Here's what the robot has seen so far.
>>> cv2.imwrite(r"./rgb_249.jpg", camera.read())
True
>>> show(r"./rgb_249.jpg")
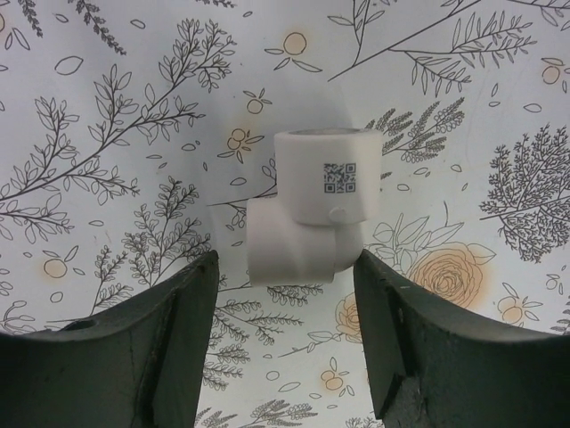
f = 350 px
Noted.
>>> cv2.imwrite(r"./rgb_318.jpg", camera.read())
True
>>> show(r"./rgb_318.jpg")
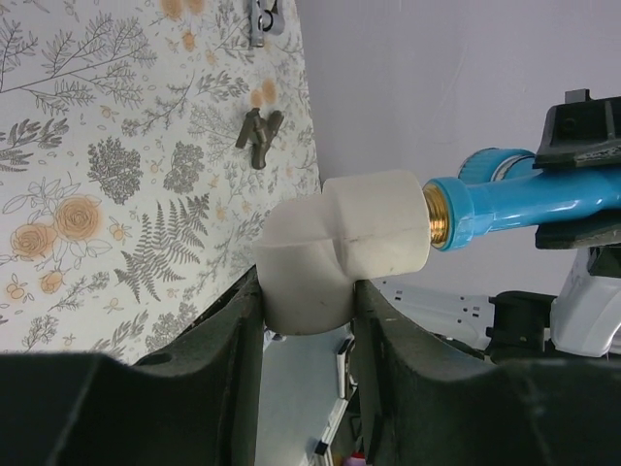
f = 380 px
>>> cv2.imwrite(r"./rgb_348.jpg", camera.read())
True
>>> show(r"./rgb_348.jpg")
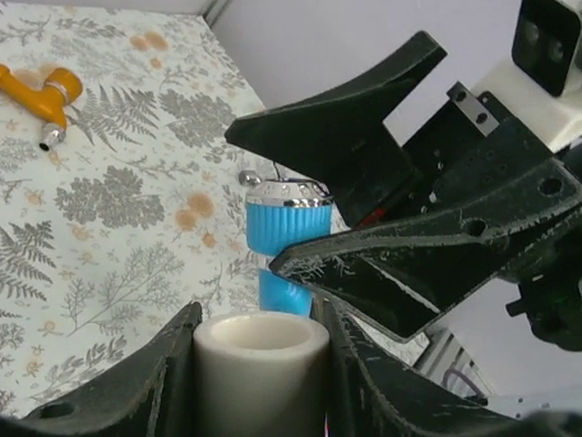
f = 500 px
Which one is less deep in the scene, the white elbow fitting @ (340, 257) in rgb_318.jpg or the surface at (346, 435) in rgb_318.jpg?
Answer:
white elbow fitting @ (340, 257) in rgb_318.jpg
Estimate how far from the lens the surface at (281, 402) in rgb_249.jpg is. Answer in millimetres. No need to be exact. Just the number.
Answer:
178
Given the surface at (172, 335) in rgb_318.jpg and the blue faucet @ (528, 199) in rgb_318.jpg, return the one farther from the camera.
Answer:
surface at (172, 335) in rgb_318.jpg
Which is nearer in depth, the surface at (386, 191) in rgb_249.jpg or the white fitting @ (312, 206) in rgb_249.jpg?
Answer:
white fitting @ (312, 206) in rgb_249.jpg
